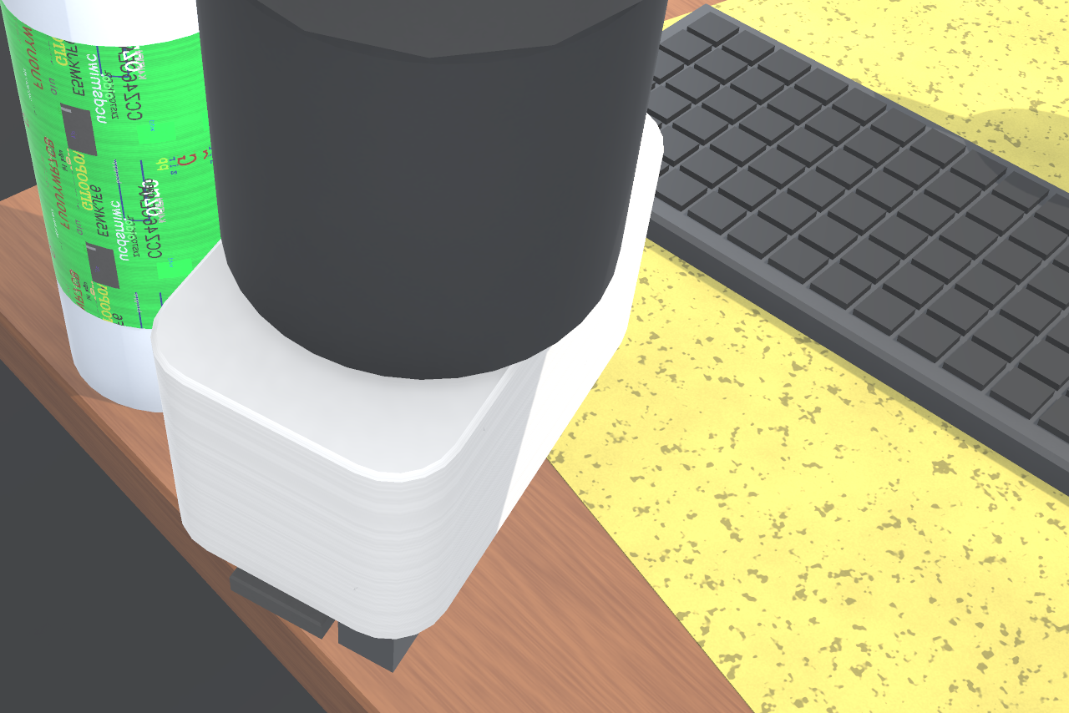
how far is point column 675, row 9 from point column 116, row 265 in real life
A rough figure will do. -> around 33 cm
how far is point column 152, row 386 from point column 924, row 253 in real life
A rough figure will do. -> around 28 cm
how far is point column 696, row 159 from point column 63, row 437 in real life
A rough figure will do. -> around 39 cm
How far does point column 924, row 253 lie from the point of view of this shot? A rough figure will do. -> around 63 cm
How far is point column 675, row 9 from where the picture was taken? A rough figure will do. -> around 77 cm
